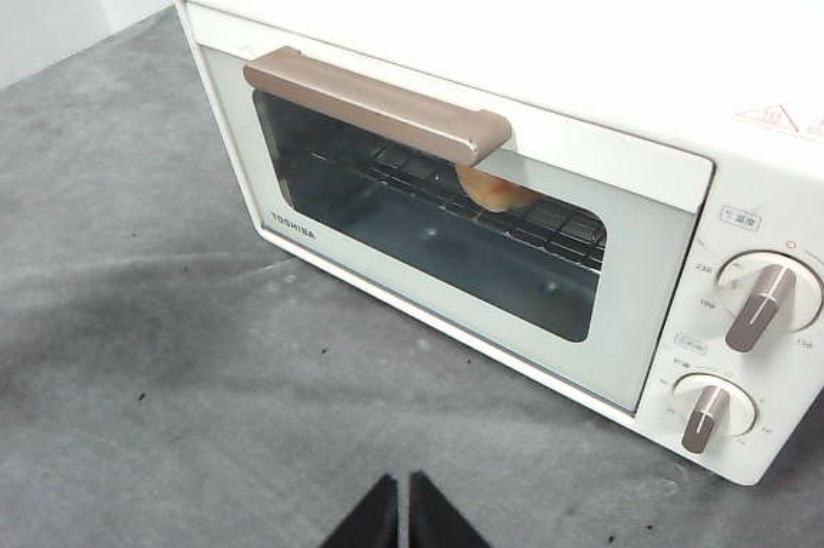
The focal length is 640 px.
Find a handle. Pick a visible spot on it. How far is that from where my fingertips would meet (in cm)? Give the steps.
Where the fingertips would meet: pixel (404, 494), depth ≈ 12.3 cm
Handle: pixel (456, 134), depth ≈ 25.4 cm
Forward = object depth - fingertip depth = 25.4 - 12.3 = 13.1 cm
Right of the fingertips ≈ 2.1 cm
Down from the fingertips ≈ -11.1 cm
Total distance = √(forward² + right² + down²) = √(13.1² + 2.1² + (-11.1)²) = 17.3 cm
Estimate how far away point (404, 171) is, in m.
0.482
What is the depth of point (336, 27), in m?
0.300
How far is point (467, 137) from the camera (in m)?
0.251
